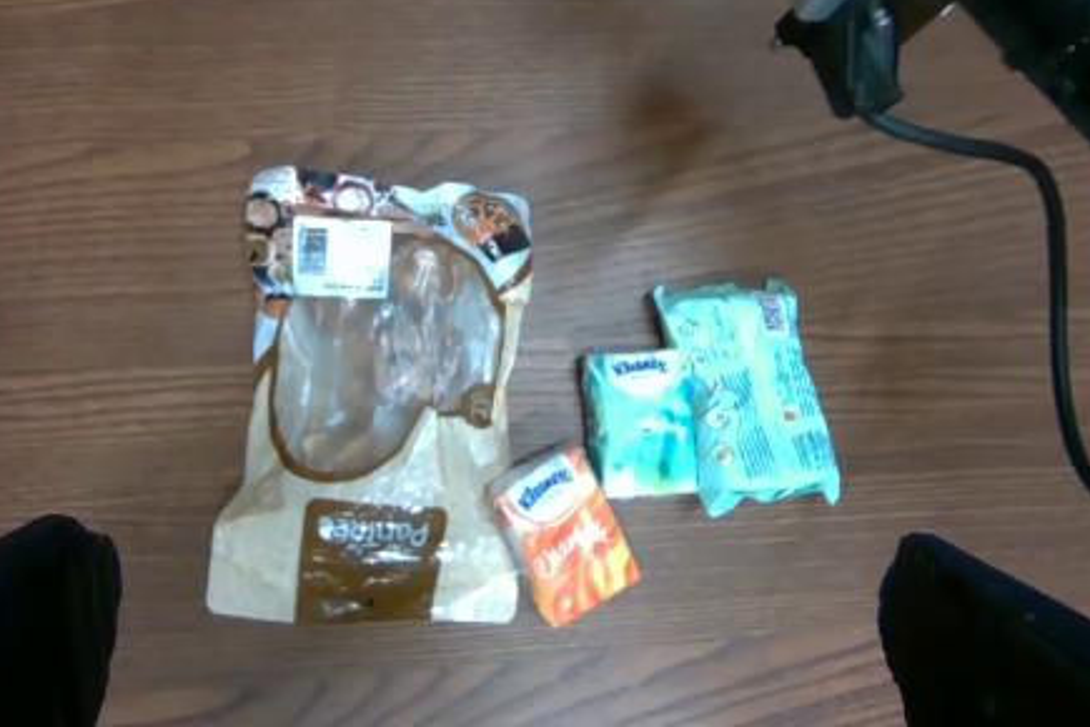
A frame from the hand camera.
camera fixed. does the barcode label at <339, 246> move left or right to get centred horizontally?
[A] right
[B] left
A
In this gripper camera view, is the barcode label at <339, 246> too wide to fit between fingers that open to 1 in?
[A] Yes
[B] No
A
